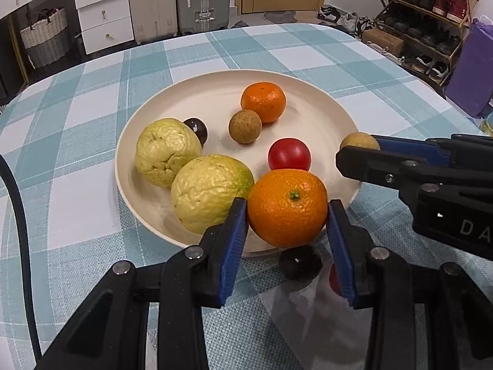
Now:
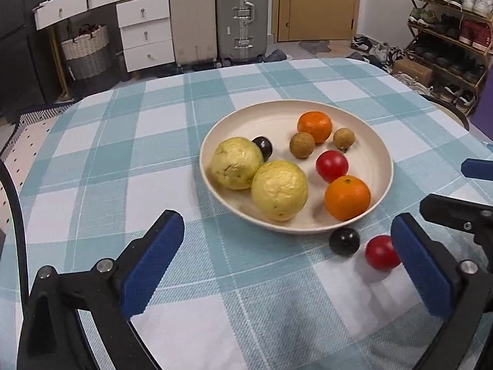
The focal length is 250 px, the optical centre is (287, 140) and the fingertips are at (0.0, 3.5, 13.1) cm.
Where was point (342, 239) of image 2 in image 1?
[296, 261]
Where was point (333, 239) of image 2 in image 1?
[284, 260]
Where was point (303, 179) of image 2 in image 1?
[241, 174]
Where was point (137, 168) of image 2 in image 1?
[63, 167]
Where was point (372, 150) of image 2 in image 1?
[337, 129]
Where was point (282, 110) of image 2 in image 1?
[226, 83]
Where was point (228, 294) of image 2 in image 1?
[150, 334]
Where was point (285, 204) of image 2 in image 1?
[211, 210]
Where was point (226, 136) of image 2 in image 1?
[155, 118]
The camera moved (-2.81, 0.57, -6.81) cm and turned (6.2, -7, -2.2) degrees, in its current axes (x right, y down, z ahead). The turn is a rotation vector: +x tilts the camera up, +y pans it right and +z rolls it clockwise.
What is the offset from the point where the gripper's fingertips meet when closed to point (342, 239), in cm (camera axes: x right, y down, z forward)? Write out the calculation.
In image 1: (296, 261)
Lens distortion: significant, but it mostly cancels in the depth
With the camera's turn undone = (296, 261) rotated by (-6.2, 7, 2.2) degrees = (323, 299)
Shift in y = 299 - 239 = 60 px
Pixels from centre = 299 - 140 = 159 px
Depth = (focal length * move down - pixels from centre * move ahead) / shift = (250 * 0.57 - 159 * (-6.81)) / 60 = (142.5 - (-1082.79)) / 60 = 1225.29 / 60 = 20.4 cm
Right of the camera ~ 4.9 cm
Down from the camera ~ 8.7 cm
Offset = (right, down, depth) - fingertips = (4.9, 8.7, 20.4) - (0.0, 3.5, 13.1) = (4.9, 5.2, 7.3) cm
Between the fingers? no
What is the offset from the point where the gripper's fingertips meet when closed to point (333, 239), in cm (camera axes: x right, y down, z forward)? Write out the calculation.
In image 1: (284, 260)
Lens distortion: significant, but it mostly cancels in the depth
With the camera's turn undone = (284, 260) rotated by (-6.2, 7, 2.2) degrees = (310, 296)
Shift in y = 296 - 239 = 57 px
Pixels from centre = 296 - 140 = 156 px
Depth = (focal length * move down - pixels from centre * move ahead) / shift = (250 * 0.57 - 156 * (-6.81)) / 57 = (142.5 - (-1062.36)) / 57 = 1204.86 / 57 = 21.1 cm
Right of the camera ~ 4.2 cm
Down from the camera ~ 9.0 cm
Offset = (right, down, depth) - fingertips = (4.2, 9.0, 21.1) - (0.0, 3.5, 13.1) = (4.2, 5.5, 8.0) cm
Between the fingers? no
